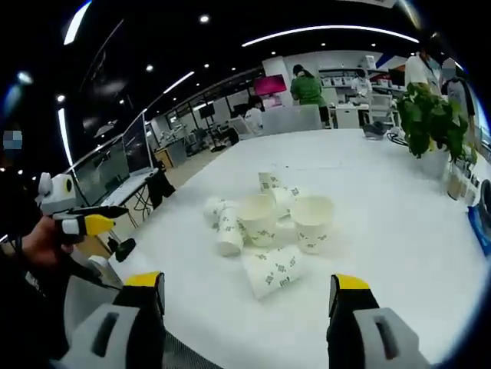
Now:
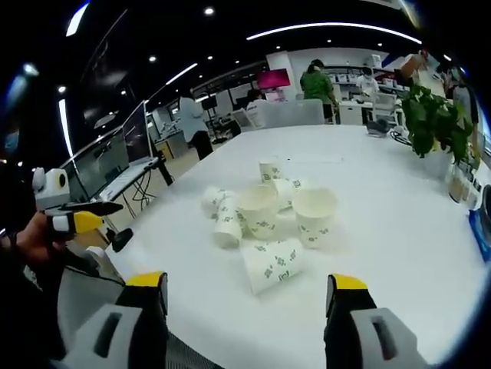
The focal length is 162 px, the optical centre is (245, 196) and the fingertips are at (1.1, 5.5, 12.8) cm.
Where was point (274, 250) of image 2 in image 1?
[274, 257]
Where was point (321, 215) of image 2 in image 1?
[319, 223]
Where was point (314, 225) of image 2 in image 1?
[313, 232]
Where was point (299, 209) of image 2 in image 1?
[297, 217]
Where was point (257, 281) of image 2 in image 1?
[259, 288]
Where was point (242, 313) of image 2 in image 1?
[245, 318]
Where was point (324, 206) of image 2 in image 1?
[322, 213]
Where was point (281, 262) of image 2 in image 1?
[282, 269]
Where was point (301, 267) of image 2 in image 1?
[301, 272]
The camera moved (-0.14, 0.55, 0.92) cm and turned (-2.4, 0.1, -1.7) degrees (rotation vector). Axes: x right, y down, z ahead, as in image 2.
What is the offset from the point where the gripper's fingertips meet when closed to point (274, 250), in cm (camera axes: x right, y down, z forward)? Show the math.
Same point in image 1: (274, 257)
Lens distortion: small
Without the rotation = (274, 257) rotated by (2.4, -0.1, 1.7) degrees = (272, 250)
Parallax in x = 272 - 274 = -2 px, too small to triangulate
Depth ≈ 20.6 cm
Right of the camera ≈ 3.8 cm
Down from the camera ≈ 7.2 cm
Offset = (right, down, depth) - fingertips = (3.8, 7.2, 20.6) - (1.1, 5.5, 12.8) = (2.7, 1.7, 7.8) cm
Would closing now pinch that exact spot? no
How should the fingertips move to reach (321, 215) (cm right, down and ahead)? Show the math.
Same point in image 1: (319, 223)
Lens distortion: small
Without the rotation = (319, 223) rotated by (2.4, -0.1, 1.7) degrees = (317, 218)
Parallax in x = 317 - 321 = -4 px, too small to triangulate
Depth ≈ 20.8 cm
Right of the camera ≈ 10.7 cm
Down from the camera ≈ 2.7 cm
Offset = (right, down, depth) - fingertips = (10.7, 2.7, 20.8) - (1.1, 5.5, 12.8) = (9.6, -2.8, 8.0) cm
Would closing now pinch that exact spot? no
